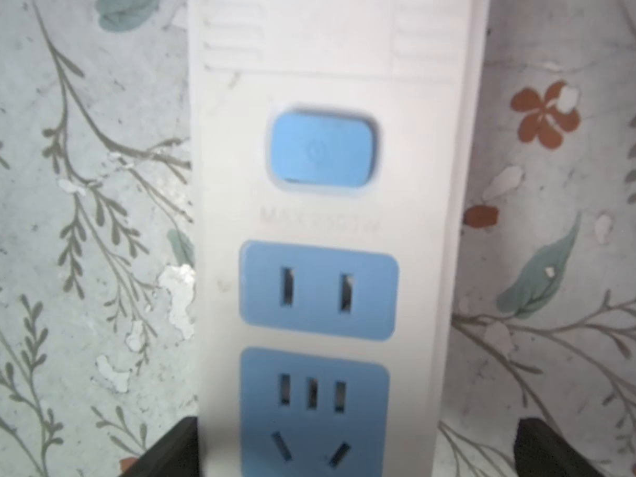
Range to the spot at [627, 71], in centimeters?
~8.1 cm.
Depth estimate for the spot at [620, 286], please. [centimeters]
~8.9 cm.
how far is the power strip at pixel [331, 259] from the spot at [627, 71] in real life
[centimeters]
~8.9 cm.
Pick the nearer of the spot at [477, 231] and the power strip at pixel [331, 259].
The power strip at pixel [331, 259].
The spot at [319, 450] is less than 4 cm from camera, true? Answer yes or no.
No.
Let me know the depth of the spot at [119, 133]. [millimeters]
~117 mm.
